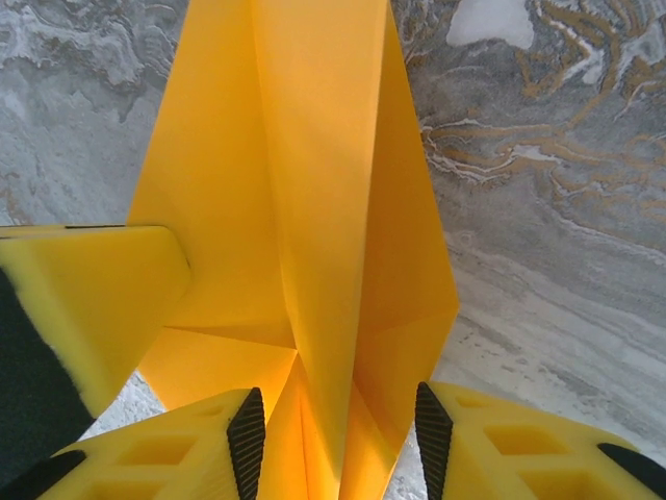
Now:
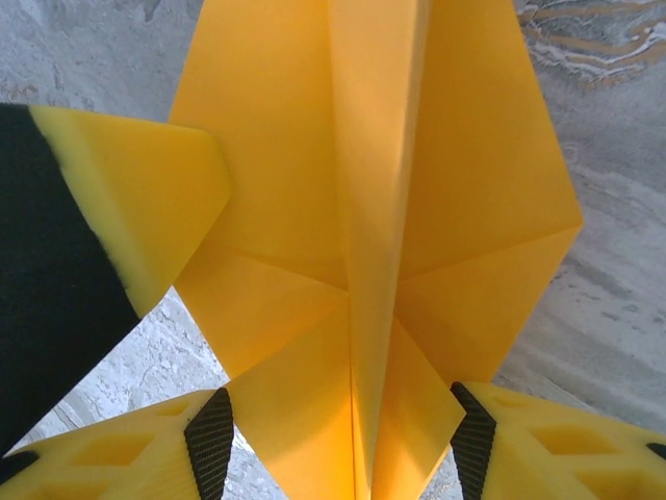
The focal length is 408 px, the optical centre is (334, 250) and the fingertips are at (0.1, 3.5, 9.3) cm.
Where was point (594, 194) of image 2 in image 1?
[486, 271]
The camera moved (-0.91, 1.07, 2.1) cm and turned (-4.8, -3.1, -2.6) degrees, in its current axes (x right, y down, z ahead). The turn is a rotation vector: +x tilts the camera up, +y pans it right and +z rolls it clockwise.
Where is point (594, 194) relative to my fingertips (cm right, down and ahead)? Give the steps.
Same point in image 1: (486, 271)
Lens distortion: small
Corrected for the turn = (486, 271) rotated by (4.8, 3.1, 2.6) degrees = (511, 244)
Parallax in x = 511 - 594 = -83 px
Pixels from centre = 511 - 334 = 177 px
Depth = (focal length · move right - pixels from centre · move ahead) / parallax = (408 · (-0.91) - 177 · 2.1) / (-83) = (-371.28 - 371.7) / (-83) = -742.98 / (-83) = 9.0 cm
Right of the camera = (x - centre x) · depth / focal length = (594 - 334) · 9.0 / 408 = 5.7 cm
Down from the camera = (y - centre y) · depth / focal length = (194 - 250) · 9.0 / 408 = -1.2 cm
Offset = (right, down, depth) - fingertips = (5.7, -1.2, 9.0) - (0.1, 3.5, 9.3) = (5.6, -4.7, -0.3) cm
Would closing now pinch that exact spot? no
